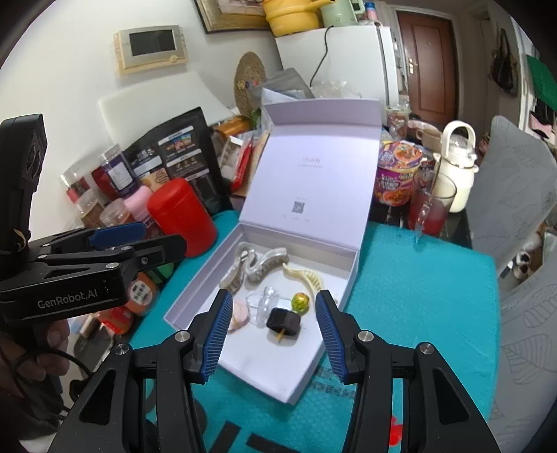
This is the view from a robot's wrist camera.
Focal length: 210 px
(1) i need the depth for point (412,274)
(a) 2.9 cm
(b) 13.4 cm
(c) 28.7 cm
(d) 6.3 cm
Solution: c
(2) point (195,162) further than 100 cm from cam
(a) Yes
(b) No
Solution: b
(3) Give me the range from the camera to point (344,143).
(a) 19.1 cm
(b) 32.9 cm
(c) 56.7 cm
(d) 11.1 cm
Solution: b
(4) What distance separates point (345,117) from the camera?
(a) 16.8 cm
(b) 32.3 cm
Solution: b
